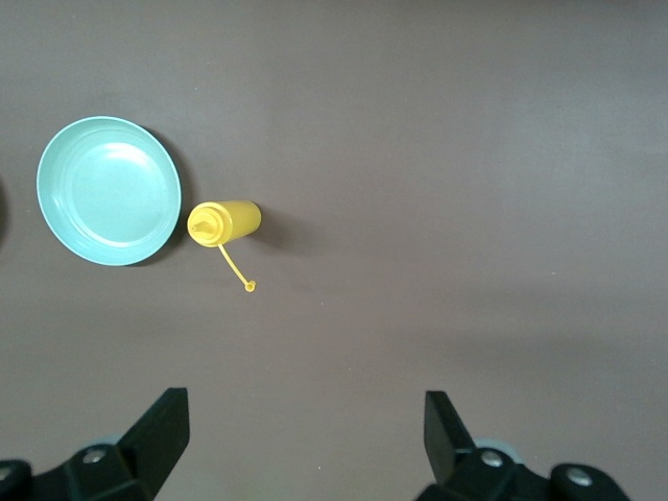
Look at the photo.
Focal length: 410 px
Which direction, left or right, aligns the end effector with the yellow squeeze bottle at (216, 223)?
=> left
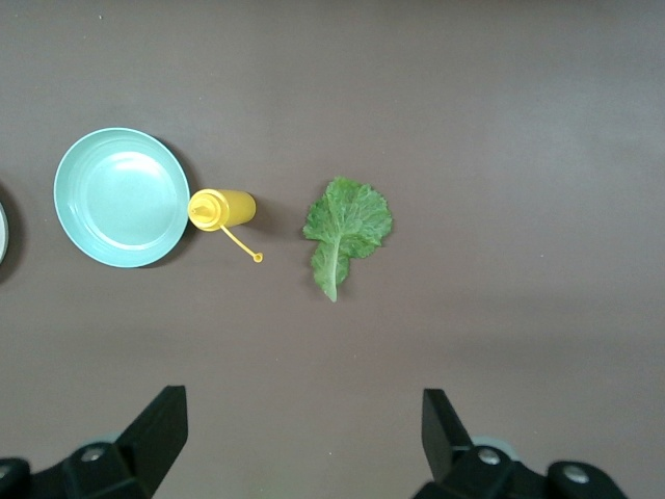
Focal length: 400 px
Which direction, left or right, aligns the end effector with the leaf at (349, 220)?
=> right
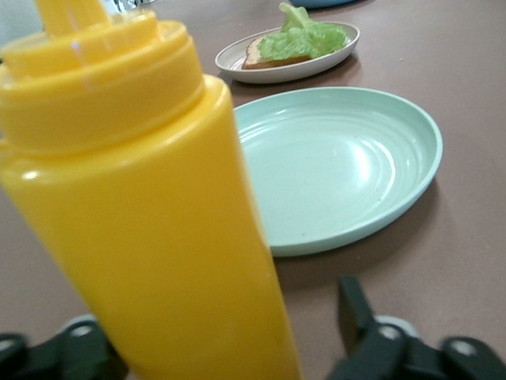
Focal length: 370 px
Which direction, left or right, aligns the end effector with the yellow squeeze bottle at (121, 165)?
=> left
